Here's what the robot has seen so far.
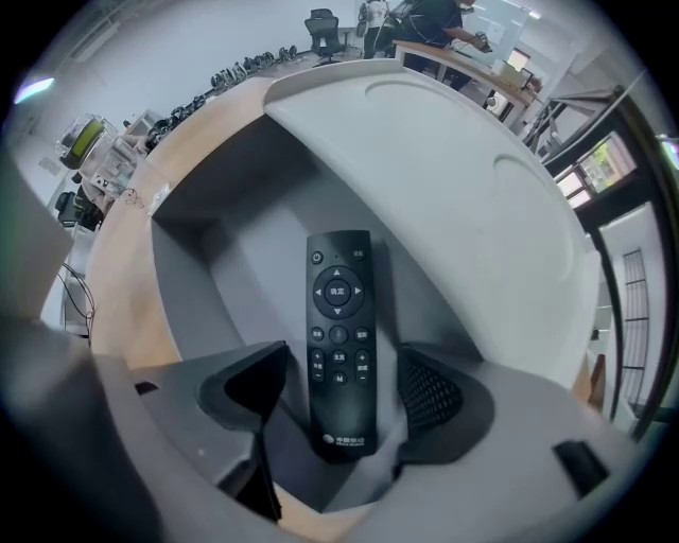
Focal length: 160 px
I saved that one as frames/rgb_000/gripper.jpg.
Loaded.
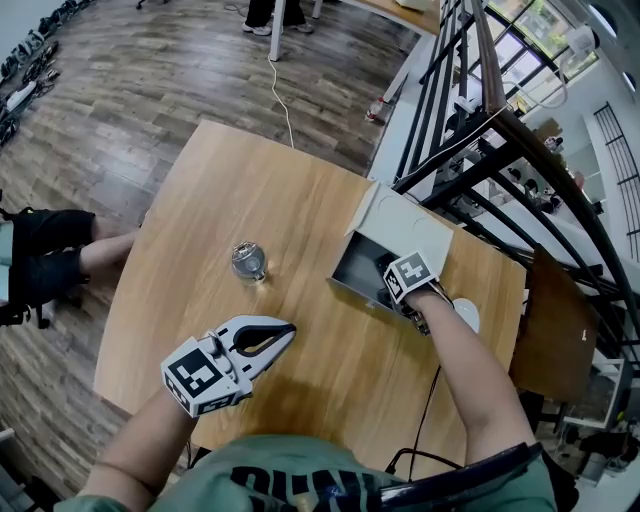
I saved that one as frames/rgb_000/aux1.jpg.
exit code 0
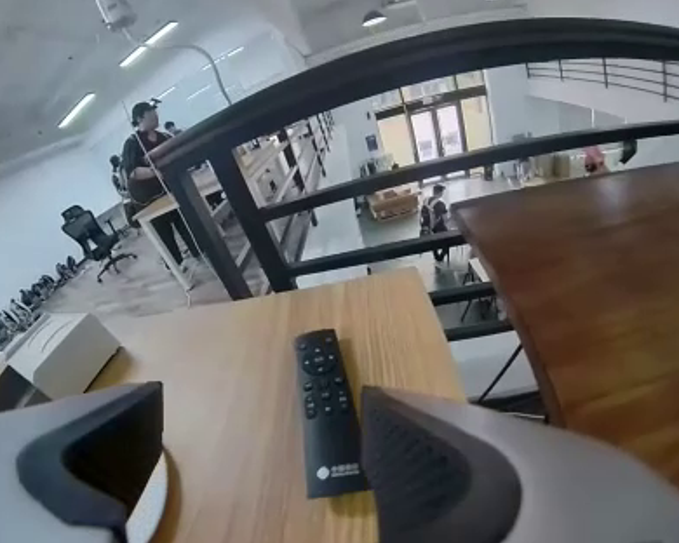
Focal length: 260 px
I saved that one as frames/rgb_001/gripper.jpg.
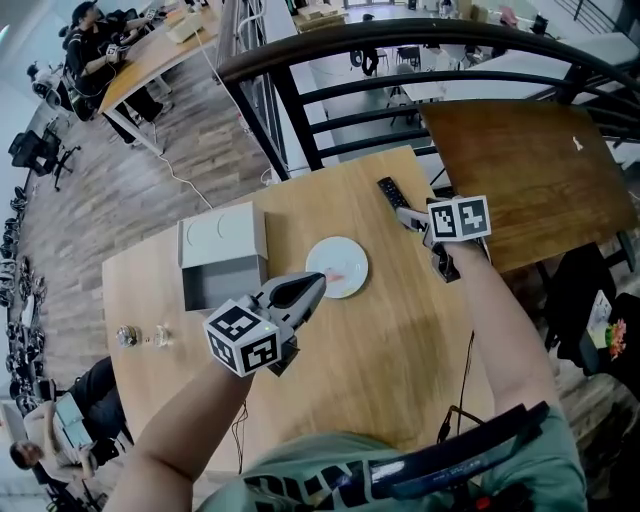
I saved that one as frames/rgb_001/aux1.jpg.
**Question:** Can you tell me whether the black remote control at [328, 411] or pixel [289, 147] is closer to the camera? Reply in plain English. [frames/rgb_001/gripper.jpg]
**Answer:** It's the black remote control at [328, 411].

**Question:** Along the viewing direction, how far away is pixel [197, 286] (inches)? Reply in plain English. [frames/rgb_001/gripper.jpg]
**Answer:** About 76.2 inches.

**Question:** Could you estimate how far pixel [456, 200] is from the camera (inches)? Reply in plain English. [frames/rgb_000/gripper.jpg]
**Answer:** I'd say 2.2 inches.

